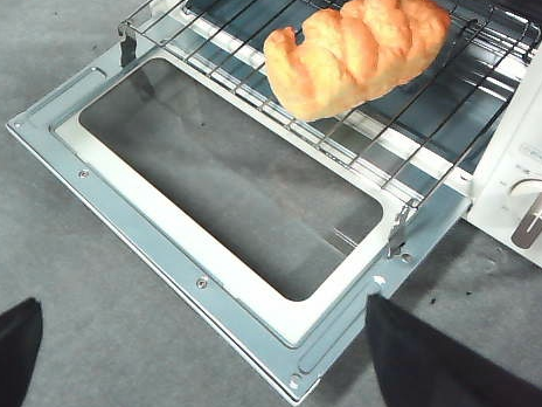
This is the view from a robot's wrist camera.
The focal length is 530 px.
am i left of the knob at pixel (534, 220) yes
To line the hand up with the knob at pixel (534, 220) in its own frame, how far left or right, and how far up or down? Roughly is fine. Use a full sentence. Aligning the claw with the knob at pixel (534, 220) in the gripper's frame takes 16 centimeters to the right and 4 centimeters down.
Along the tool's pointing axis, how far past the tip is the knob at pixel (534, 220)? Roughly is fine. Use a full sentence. Along the gripper's pointing direction, the knob at pixel (534, 220) lies ahead of the fingertips by 13 centimeters.
